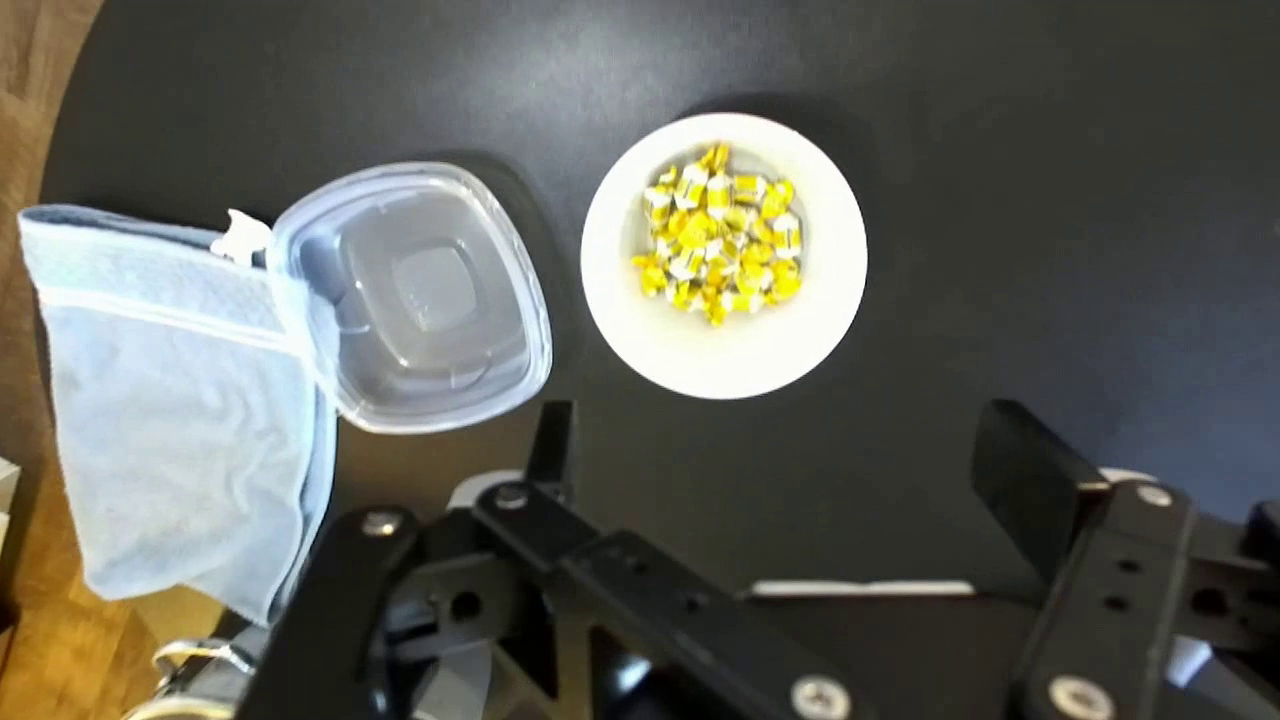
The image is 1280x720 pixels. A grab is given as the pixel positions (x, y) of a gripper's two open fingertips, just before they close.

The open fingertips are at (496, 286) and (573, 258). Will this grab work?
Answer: Yes

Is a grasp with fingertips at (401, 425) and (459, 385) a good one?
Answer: No

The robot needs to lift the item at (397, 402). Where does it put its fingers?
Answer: [[368, 136], [396, 217]]

